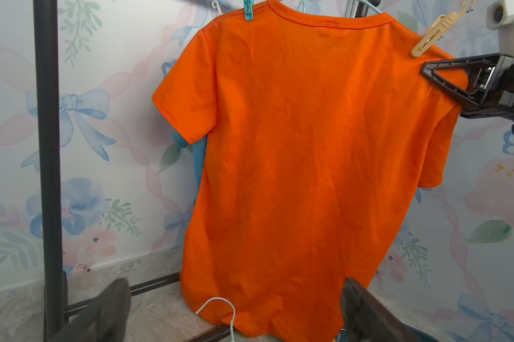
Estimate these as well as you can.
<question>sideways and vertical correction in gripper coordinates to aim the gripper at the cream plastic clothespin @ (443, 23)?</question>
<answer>Right by 26.0 centimeters, up by 7.2 centimeters.</answer>
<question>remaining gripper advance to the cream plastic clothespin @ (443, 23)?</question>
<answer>28.4 centimeters.</answer>
